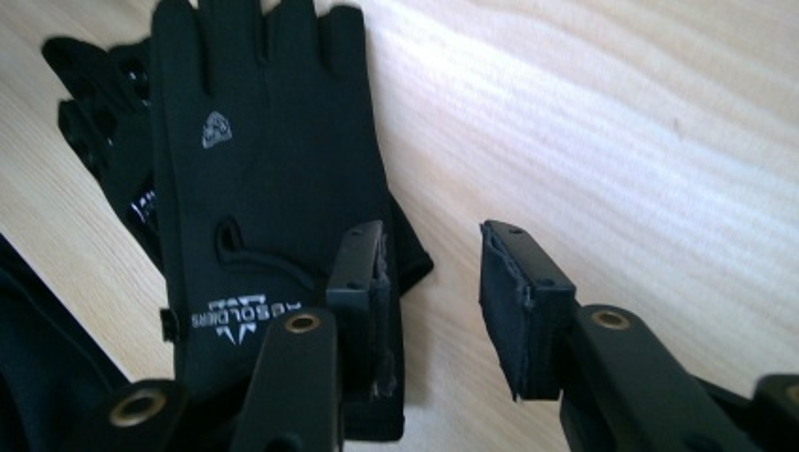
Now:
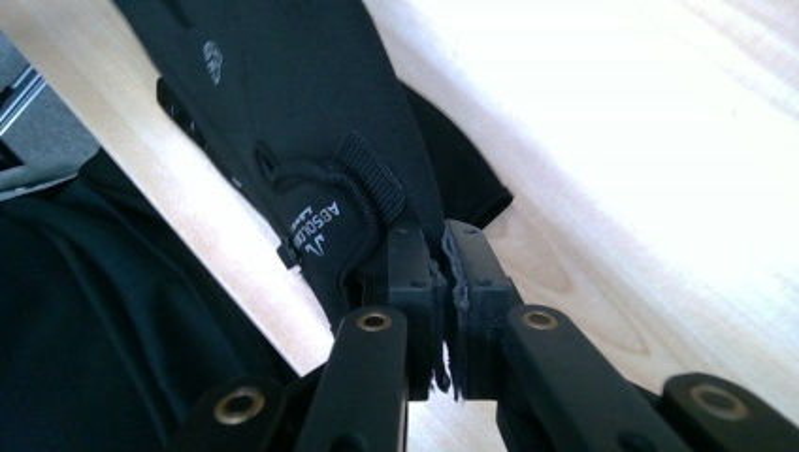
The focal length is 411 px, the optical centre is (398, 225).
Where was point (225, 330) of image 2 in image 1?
hidden
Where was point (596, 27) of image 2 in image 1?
[516, 33]
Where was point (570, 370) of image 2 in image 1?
on the gripper
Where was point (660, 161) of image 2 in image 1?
[603, 174]
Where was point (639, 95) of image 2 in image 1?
[571, 102]
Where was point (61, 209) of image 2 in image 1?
out of view
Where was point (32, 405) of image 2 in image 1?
out of view
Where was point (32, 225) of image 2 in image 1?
out of view
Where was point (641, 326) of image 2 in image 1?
hidden
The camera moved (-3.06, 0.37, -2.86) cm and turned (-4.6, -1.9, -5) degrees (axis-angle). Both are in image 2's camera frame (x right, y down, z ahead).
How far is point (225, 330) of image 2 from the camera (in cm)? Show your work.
In image 1: hidden, so can't triangulate
Depth: about 22.9 cm
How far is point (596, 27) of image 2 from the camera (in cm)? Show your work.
In image 1: (516, 33)
Lens distortion: small
Without the rotation = (516, 33) rotated by (4.6, 1.9, 5) degrees = (555, 1)
Disparity in x = 555 - 596 = -41 px
Pixels from centre = 555 - 398 = 157 px
Depth = (focal length * move right - pixels from centre * move ahead) / disparity = (411 * (-3.06) - 157 * (-2.86)) / (-41) = (-1257.66 - (-449.02)) / (-41) = -808.64 / (-41) = 19.7 cm
